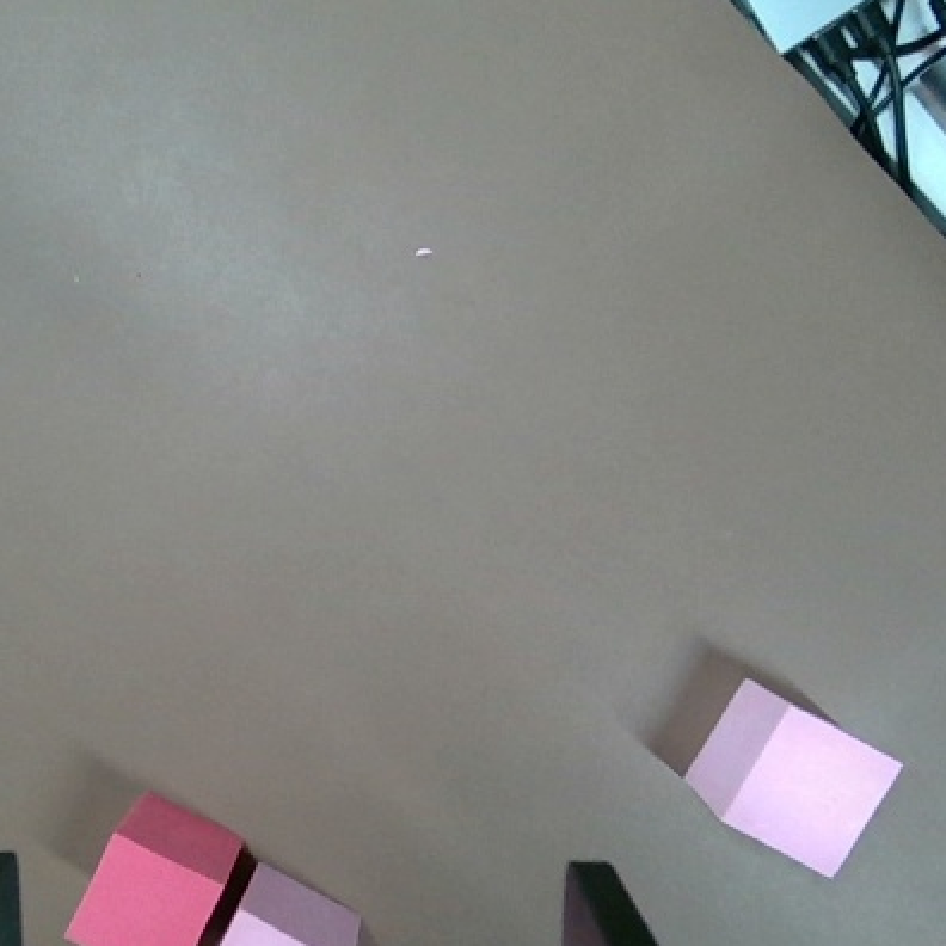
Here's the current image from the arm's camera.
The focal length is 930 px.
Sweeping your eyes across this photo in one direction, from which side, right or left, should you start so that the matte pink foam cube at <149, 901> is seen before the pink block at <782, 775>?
left
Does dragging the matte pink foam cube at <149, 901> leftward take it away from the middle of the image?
yes
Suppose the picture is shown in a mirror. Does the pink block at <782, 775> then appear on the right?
no
